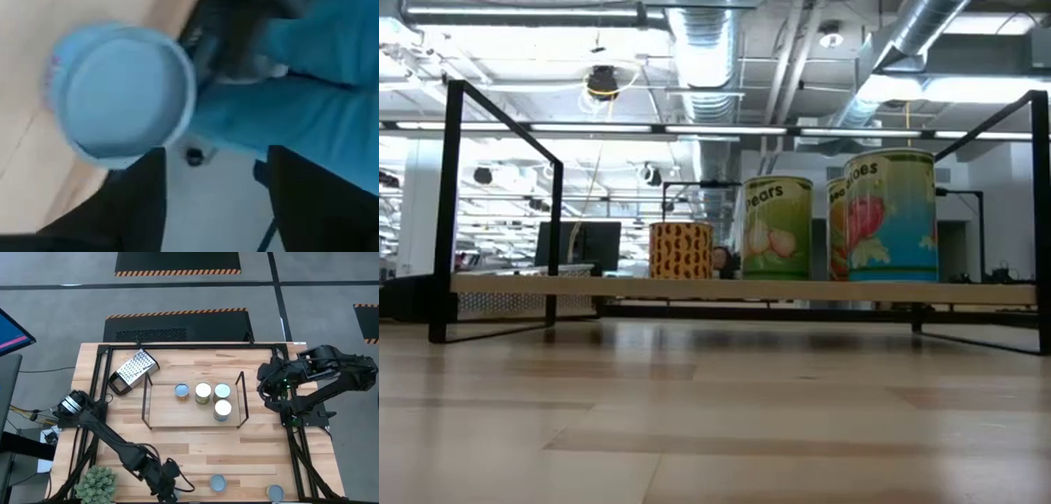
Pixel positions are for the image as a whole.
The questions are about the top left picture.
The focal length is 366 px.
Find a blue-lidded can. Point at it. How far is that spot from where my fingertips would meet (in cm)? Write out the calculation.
Where the fingertips would meet: pixel (217, 163), depth ~ 11.0 cm
Blue-lidded can: pixel (120, 96), depth ~ 16.1 cm
Ahead = object depth - fingertip depth = 16.1 - 11.0 = 5.1 cm
Right of the fingertips ~ -3.8 cm
Down from the fingertips ~ -2.0 cm
Straight-line distance = sqrt(ahead**2 + right**2 + down**2) = sqrt(5.1**2 + (-3.8)**2 + (-2.0)**2) = 6.7 cm
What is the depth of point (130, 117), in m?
0.166
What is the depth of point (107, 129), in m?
0.161
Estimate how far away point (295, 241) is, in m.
0.086
